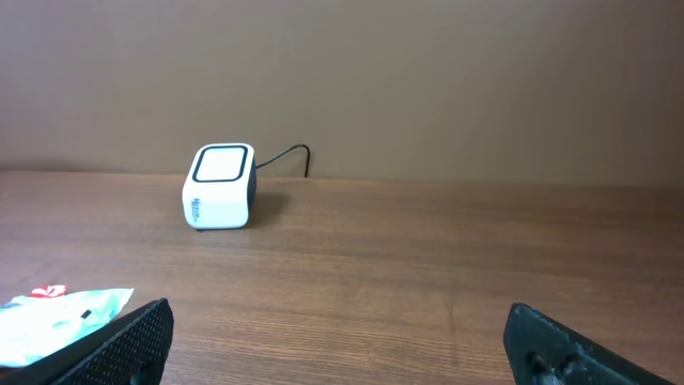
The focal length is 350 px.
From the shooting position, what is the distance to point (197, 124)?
0.629m

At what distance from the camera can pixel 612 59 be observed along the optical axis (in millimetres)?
503

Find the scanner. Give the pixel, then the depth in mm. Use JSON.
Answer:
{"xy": [222, 187], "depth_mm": 471}

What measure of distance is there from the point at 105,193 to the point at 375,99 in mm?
496

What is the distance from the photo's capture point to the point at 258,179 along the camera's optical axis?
0.640 meters

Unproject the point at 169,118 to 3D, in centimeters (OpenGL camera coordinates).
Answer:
(-30.9, 13.3, -62.9)

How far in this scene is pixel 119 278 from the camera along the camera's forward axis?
0.396 meters

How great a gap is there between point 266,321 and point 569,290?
1.036 feet

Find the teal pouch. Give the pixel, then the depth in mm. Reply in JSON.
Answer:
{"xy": [59, 313], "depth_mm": 294}

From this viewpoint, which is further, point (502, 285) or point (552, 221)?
point (552, 221)

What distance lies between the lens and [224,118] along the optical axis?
0.616 meters

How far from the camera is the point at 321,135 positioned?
60.9cm

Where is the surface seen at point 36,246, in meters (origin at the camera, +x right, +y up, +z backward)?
(-0.404, -0.074, -0.459)

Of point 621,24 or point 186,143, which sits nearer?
point 621,24

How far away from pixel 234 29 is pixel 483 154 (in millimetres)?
458

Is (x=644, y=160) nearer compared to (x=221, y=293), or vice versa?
(x=221, y=293)

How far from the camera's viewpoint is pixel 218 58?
571mm

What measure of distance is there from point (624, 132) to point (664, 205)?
0.126 m

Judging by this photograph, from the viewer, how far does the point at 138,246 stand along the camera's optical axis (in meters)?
0.454
